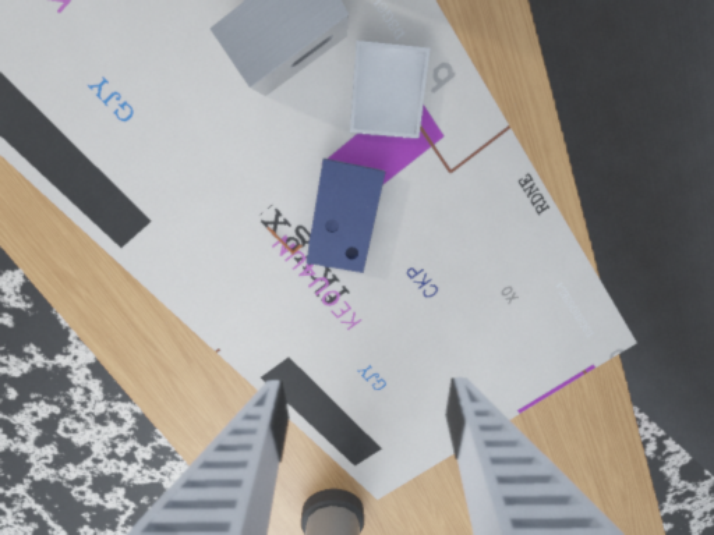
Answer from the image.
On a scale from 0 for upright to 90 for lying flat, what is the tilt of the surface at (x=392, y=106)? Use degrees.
90 degrees
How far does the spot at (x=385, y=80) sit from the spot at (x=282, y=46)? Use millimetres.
105 mm
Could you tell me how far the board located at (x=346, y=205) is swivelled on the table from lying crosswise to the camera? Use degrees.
79 degrees
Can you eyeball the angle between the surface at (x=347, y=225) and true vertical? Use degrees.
90 degrees
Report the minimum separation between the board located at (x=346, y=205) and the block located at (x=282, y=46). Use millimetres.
75 mm
